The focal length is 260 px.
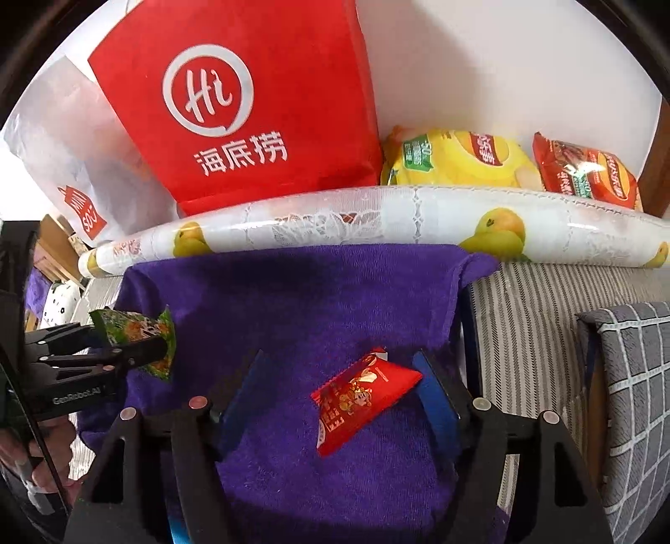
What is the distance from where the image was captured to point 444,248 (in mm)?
158

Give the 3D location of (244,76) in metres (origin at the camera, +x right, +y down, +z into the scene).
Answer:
(-0.065, -0.142, 0.123)

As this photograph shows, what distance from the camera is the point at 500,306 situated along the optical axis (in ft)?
0.554

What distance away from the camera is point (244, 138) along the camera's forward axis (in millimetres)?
170

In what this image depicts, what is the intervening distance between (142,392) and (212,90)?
0.261m

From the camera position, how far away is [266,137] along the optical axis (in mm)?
168

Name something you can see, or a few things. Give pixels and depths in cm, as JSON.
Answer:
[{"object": "fruit-print roll", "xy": [335, 221], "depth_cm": 16.9}, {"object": "purple towel", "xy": [314, 301], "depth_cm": 18.9}]

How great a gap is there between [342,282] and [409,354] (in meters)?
0.068

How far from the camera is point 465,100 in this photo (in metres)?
0.203

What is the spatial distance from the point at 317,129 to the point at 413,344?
0.534 feet

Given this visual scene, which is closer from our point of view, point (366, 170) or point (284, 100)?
point (284, 100)

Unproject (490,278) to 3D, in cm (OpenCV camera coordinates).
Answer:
(12.1, -0.6, 18.2)

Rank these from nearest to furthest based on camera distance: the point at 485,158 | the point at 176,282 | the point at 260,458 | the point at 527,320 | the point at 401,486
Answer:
the point at 401,486 → the point at 260,458 → the point at 527,320 → the point at 485,158 → the point at 176,282

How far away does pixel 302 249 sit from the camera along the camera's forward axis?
0.598 feet

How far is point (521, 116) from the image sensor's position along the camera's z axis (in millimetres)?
195

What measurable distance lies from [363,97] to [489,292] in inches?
6.73

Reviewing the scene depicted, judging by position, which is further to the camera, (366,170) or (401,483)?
(366,170)

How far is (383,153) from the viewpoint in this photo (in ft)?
0.721
